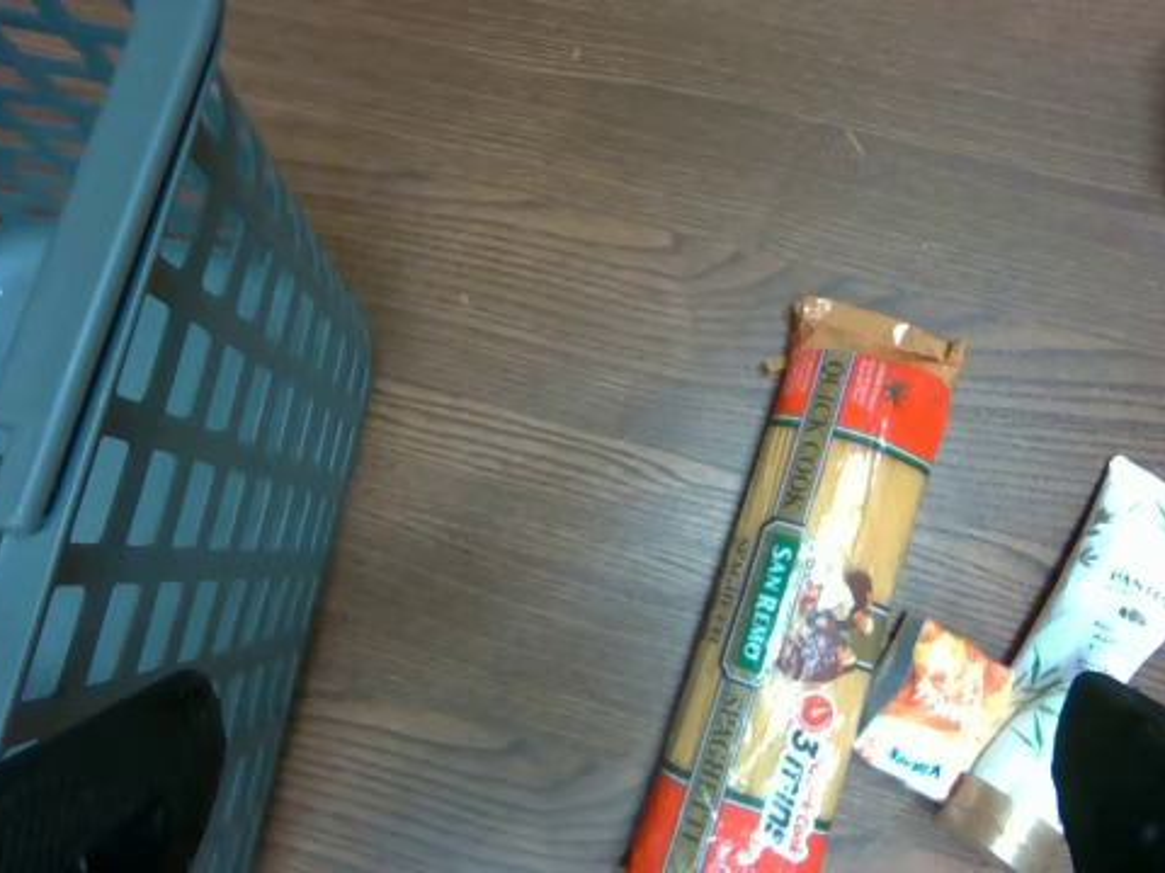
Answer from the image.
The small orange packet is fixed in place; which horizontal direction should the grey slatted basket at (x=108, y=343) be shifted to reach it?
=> right
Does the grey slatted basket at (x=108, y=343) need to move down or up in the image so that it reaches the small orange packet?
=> down
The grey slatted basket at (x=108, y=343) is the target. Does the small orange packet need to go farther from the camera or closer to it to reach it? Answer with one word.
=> closer
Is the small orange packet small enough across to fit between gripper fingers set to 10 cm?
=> yep
